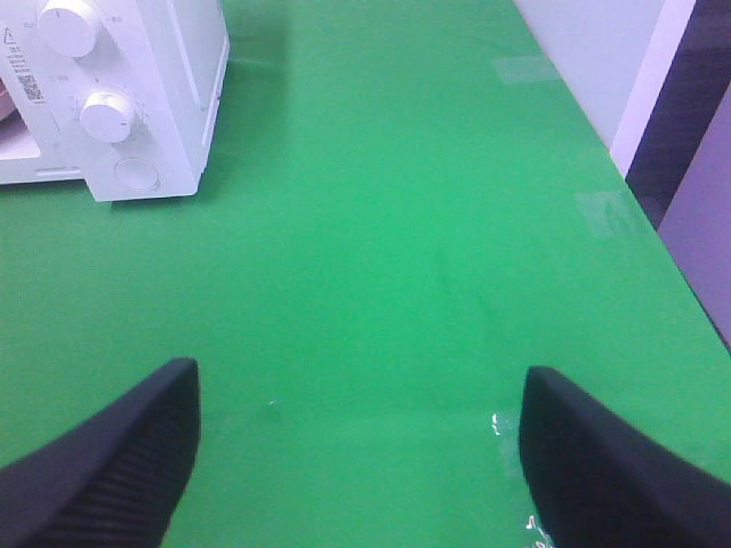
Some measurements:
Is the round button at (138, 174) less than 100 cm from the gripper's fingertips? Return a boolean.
true

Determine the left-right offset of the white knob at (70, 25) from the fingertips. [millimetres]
188 mm left

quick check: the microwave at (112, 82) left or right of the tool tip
left

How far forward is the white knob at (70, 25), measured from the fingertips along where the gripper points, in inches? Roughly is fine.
about 12 in

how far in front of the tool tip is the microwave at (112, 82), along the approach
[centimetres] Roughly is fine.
about 35 cm

